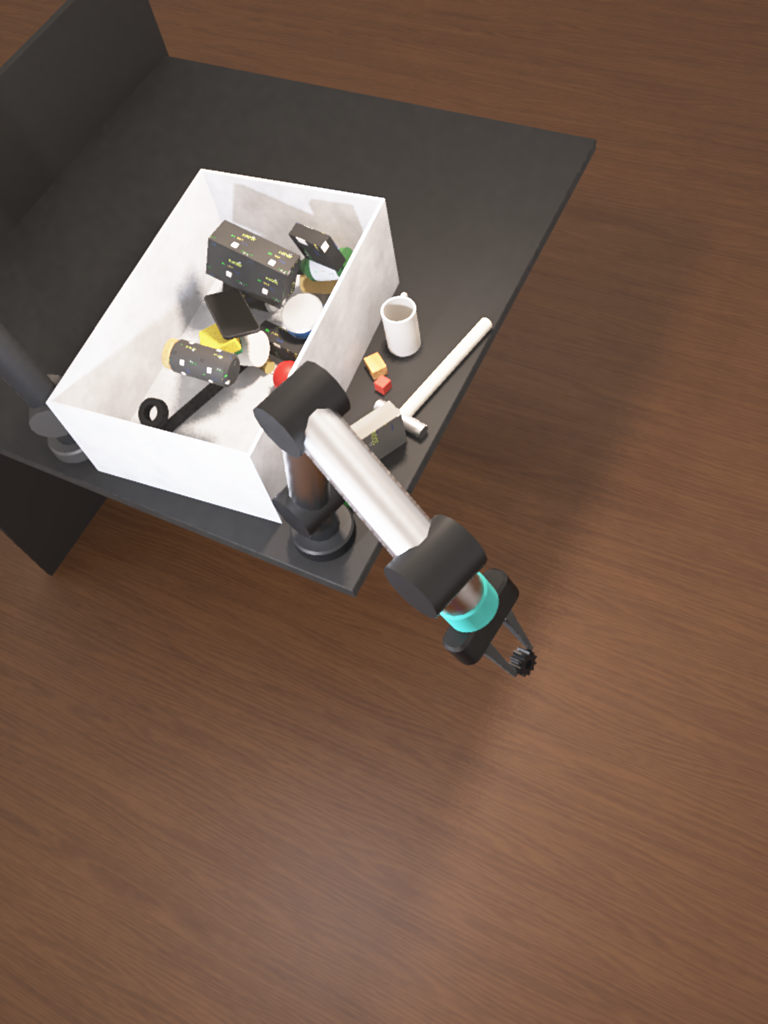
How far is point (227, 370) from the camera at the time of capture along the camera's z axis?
5.185 ft

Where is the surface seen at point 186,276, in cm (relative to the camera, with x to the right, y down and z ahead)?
(-40.5, -48.3, 184.1)

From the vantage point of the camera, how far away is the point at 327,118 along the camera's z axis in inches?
85.51

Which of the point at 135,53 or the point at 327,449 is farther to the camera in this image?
the point at 135,53

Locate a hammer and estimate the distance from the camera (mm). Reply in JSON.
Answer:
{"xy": [438, 379], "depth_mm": 1707}

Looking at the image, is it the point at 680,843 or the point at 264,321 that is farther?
the point at 680,843

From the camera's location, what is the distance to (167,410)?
1.721 m

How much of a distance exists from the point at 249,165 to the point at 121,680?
139.7 centimetres

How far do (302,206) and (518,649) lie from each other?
3.283 ft

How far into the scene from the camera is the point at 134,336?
1729 mm

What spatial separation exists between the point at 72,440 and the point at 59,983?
132.3 centimetres

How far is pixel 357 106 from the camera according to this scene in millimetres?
2178

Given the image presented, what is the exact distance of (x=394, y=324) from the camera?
1695 millimetres

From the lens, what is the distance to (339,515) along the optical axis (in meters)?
1.573

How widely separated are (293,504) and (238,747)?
3.685 feet

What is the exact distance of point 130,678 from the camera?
2.484 m

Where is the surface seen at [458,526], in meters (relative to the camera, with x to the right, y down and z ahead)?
(0.090, 0.018, 1.085)
